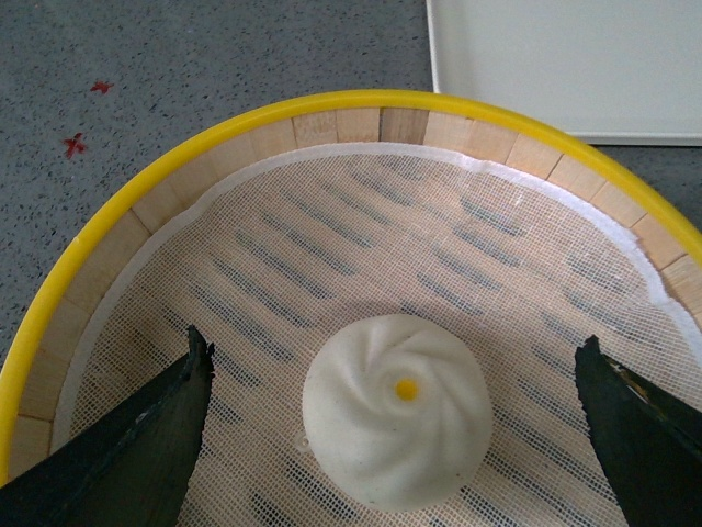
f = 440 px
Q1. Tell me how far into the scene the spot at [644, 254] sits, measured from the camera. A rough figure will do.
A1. 148mm

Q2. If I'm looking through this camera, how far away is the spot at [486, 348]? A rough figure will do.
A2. 155mm

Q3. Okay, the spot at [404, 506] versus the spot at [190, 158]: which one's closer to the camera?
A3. the spot at [404, 506]

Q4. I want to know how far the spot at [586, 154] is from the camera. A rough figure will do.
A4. 150mm

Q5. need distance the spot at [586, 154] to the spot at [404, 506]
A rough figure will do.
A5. 128mm

